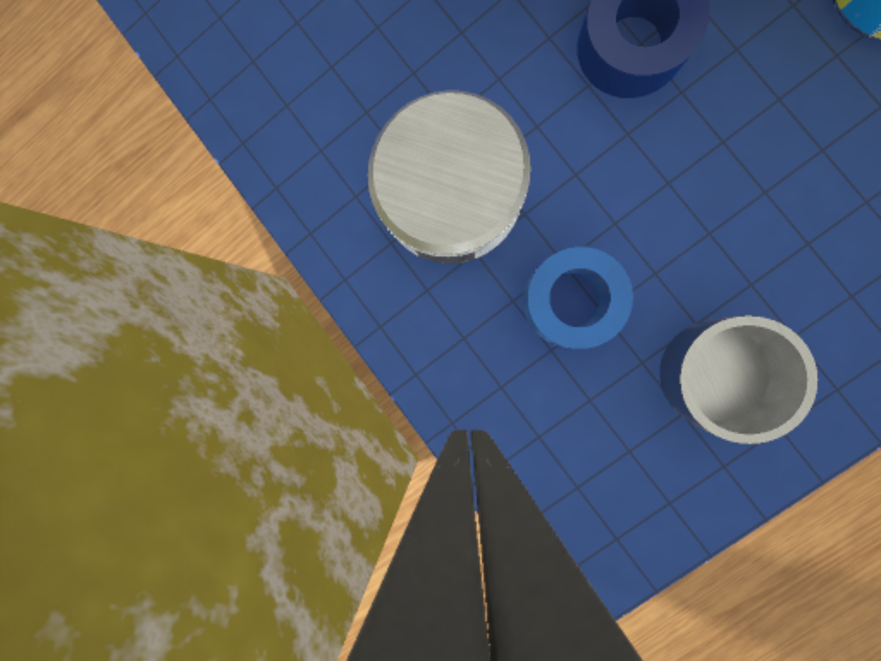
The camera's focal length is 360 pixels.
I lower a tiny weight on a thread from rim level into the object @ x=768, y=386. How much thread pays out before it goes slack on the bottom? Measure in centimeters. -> 2.1
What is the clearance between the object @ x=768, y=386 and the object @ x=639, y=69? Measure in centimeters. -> 13.3
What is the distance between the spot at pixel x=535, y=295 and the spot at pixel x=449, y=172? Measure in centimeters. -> 7.8
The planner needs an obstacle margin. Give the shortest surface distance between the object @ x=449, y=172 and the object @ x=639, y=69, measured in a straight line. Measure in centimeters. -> 6.0
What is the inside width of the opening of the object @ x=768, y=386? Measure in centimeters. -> 5.5
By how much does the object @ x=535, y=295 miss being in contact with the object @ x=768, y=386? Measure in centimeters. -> 3.2
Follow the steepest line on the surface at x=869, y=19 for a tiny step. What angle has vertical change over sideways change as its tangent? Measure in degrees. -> 90
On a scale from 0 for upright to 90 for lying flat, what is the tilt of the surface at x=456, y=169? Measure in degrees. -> 90
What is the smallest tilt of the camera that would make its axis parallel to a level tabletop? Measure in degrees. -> 85
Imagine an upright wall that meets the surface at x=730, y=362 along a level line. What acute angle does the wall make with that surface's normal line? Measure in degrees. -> 0
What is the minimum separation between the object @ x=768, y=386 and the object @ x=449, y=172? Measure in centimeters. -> 11.1
